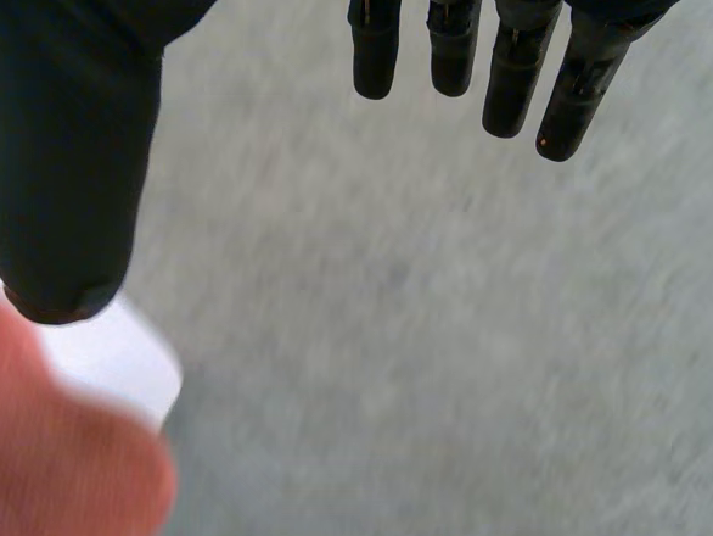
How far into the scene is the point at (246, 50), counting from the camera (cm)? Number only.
49.8
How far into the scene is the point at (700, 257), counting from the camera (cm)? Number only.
58.2
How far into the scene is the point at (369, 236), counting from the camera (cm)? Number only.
55.5
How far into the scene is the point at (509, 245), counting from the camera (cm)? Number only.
56.6
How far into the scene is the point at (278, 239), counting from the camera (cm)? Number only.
54.9
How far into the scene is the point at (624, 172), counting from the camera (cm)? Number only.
55.1
